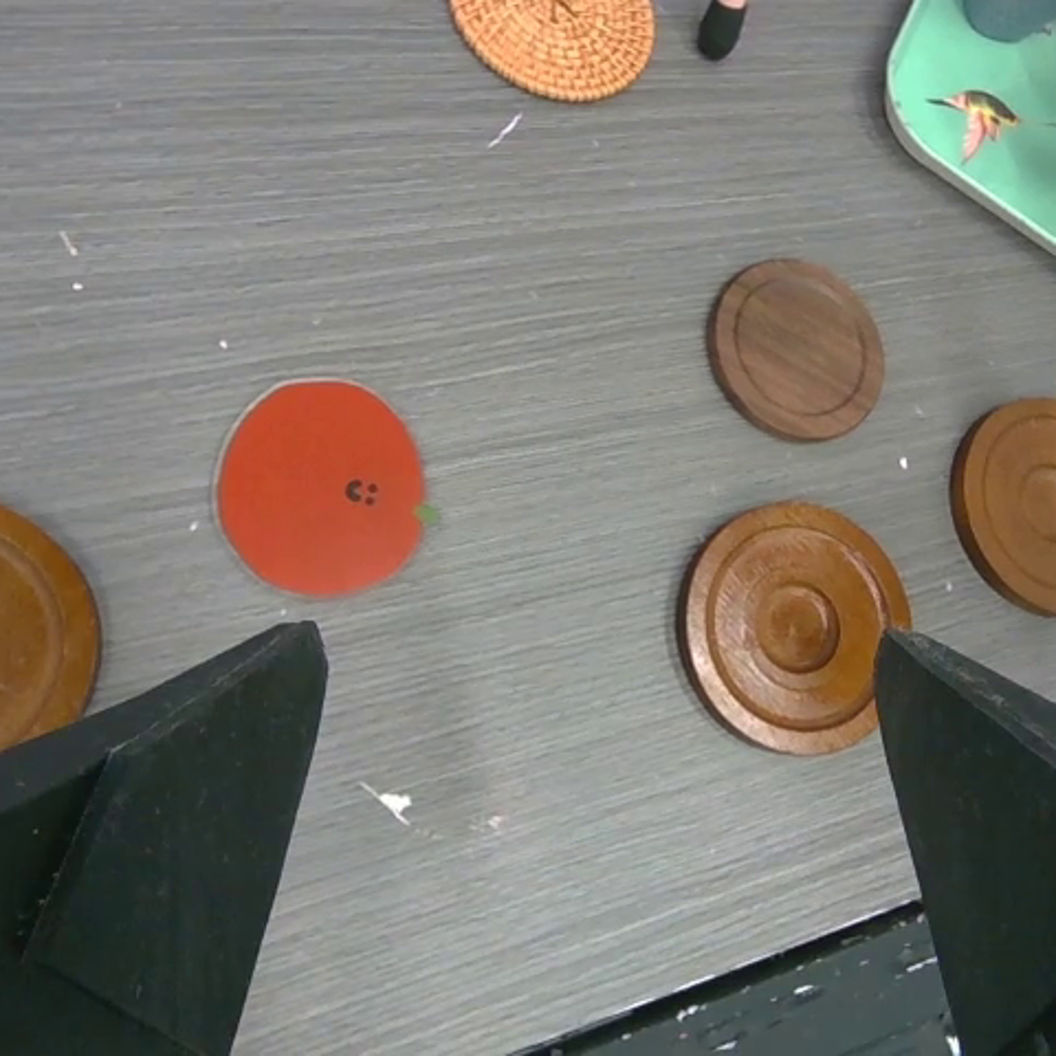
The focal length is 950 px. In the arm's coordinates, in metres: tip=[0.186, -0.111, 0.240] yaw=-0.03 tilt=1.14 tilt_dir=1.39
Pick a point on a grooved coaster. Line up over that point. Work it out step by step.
Grooved coaster: pixel (564, 45)
Going straight down, the gripper lands at: (417, 717)
Error right in the picture ~ 0.051 m
Error up in the picture ~ 0.307 m
Picture right, in the arm's axes = (cos(yaw), sin(yaw)) = (cos(-0.03), sin(-0.03)) = (1.000, -0.030)
Picture up, in the arm's axes = (-sin(yaw), cos(yaw)) = (0.030, 1.000)
Move = error right * picture right + error up * picture up = 0.051 * (1.000, -0.030) + 0.307 * (0.030, 1.000) = (0.060, 0.305) m
New position = tip + move = (0.186, -0.111) + (0.060, 0.305) = (0.246, 0.194) m
Distance to move = sqrt(0.060**2 + 0.305**2) = 0.311 m
Lined up before the move (within 0.02 m)? 0.311 >= 0.02, so no
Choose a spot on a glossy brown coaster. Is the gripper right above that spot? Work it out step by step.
Glossy brown coaster: pixel (1043, 485)
Going straight down, the gripper lands at: (417, 717)
Error right in the picture ~ 0.301 m
Error up in the picture ~ 0.117 m
Picture right, in the arm's axes = (cos(yaw), sin(yaw)) = (cos(-0.03), sin(-0.03)) = (1.000, -0.030)
Picture up, in the arm's axes = (-sin(yaw), cos(yaw)) = (0.030, 1.000)
Move = error right * picture right + error up * picture up = 0.301 * (1.000, -0.030) + 0.117 * (0.030, 1.000) = (0.305, 0.108) m
New position = tip + move = (0.186, -0.111) + (0.305, 0.108) = (0.491, -0.003) m
Distance to move = sqrt(0.305**2 + 0.108**2) = 0.324 m
Lined up (within 0.02 m)? 0.324 >= 0.02, so no
